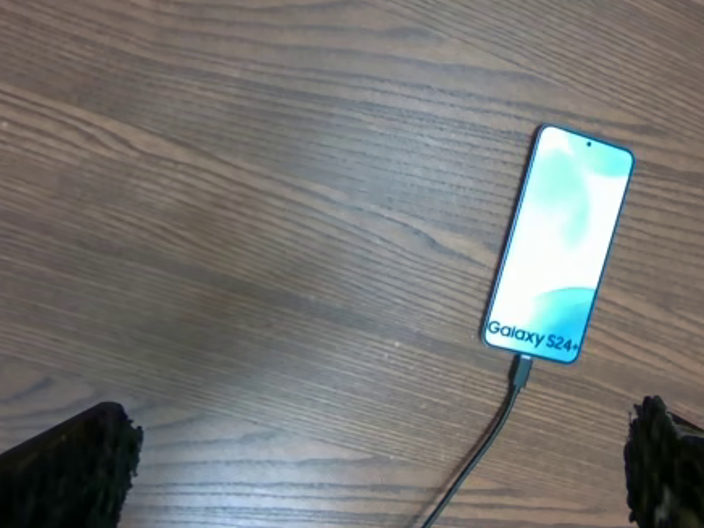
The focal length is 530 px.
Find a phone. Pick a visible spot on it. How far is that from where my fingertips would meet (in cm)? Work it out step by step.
Where the fingertips would meet: pixel (383, 433), depth ≈ 9.5 cm
Phone: pixel (578, 167), depth ≈ 36.1 cm
Ahead = object depth - fingertip depth = 36.1 - 9.5 = 26.6 cm
Right of the fingertips ≈ 13.2 cm
Down from the fingertips ≈ -8.9 cm
Straight-line distance = sqrt(ahead^2 + right^2 + down^2) = sqrt(26.6^2 + 13.2^2 + (-8.9)^2) = 31.0 cm
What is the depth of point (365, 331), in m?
0.352
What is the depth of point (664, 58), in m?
0.375
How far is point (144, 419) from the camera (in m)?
0.331
